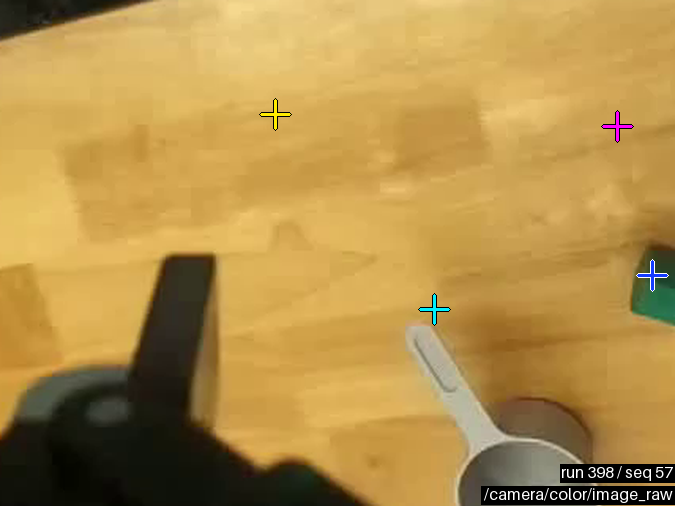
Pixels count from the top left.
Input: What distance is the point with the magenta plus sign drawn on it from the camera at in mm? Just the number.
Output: 652
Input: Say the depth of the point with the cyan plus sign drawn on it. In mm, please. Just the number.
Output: 725
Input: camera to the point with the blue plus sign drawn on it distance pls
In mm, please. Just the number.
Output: 649
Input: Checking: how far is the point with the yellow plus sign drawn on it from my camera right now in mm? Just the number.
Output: 692
